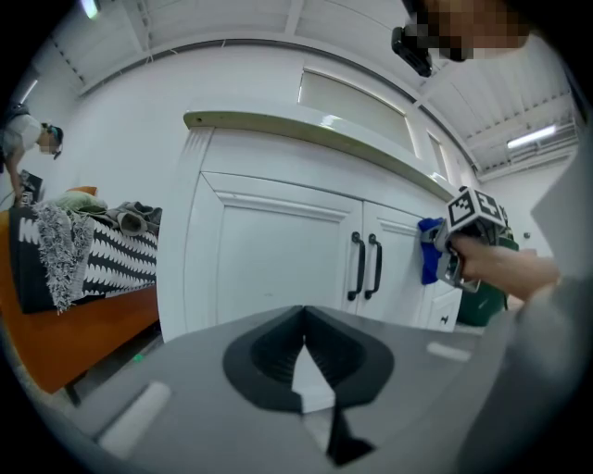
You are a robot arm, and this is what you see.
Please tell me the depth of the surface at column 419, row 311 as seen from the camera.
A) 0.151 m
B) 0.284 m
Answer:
B
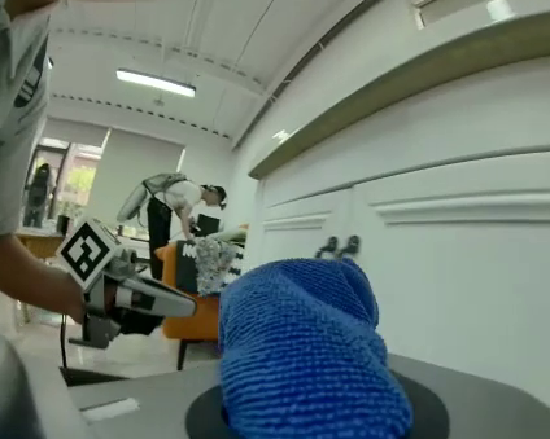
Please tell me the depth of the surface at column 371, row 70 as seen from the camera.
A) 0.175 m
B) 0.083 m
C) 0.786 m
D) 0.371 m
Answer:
A
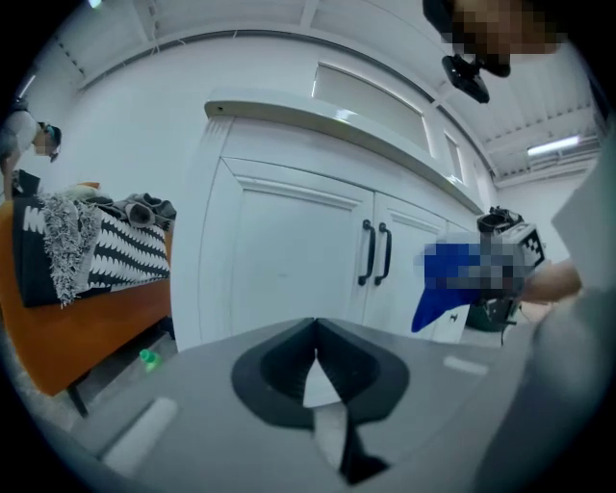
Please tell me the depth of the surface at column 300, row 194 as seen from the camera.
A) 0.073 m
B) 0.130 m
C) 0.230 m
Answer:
C
